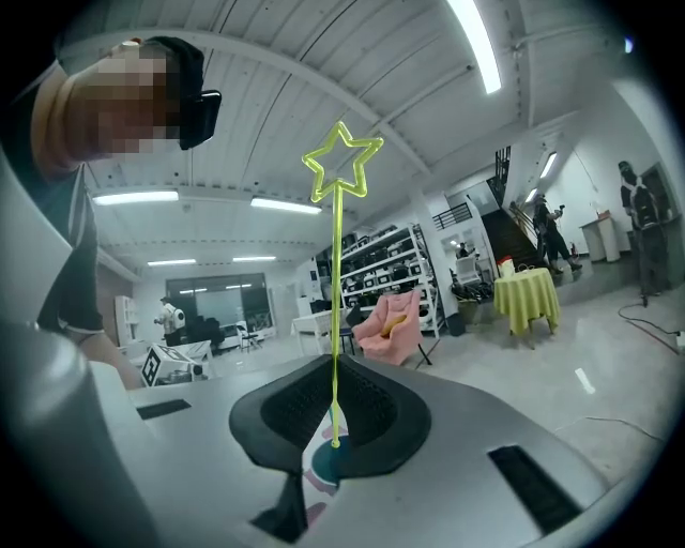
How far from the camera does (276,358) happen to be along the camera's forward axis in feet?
10.116

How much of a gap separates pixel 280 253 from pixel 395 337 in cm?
443.8

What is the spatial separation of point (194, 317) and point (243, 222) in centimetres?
343.5

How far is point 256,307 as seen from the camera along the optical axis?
16.252 feet

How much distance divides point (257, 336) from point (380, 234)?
15.357 ft

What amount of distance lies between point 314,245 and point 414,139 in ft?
12.999

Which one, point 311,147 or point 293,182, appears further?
point 293,182

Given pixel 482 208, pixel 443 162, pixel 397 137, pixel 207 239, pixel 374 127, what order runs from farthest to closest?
1. pixel 482 208
2. pixel 207 239
3. pixel 443 162
4. pixel 397 137
5. pixel 374 127

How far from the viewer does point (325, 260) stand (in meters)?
6.303

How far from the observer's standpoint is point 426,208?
2697 mm

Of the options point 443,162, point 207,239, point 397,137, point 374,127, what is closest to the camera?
point 374,127

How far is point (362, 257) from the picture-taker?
3.610 m

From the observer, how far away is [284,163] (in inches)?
74.97

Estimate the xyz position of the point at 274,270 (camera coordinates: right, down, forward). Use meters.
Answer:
(-2.351, -0.171, 5.506)

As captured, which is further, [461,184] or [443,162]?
[461,184]

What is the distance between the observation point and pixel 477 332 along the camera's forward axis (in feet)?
6.012

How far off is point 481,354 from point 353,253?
9.025ft

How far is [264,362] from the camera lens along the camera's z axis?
2921 millimetres

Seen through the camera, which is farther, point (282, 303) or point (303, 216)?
point (282, 303)

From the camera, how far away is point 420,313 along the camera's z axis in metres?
2.594

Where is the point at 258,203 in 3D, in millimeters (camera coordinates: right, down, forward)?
(-1186, -1024, 2083)

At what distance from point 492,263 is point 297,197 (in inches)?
185.07

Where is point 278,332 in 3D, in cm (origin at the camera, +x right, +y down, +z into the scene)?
(-206.0, 189.6, 503.2)
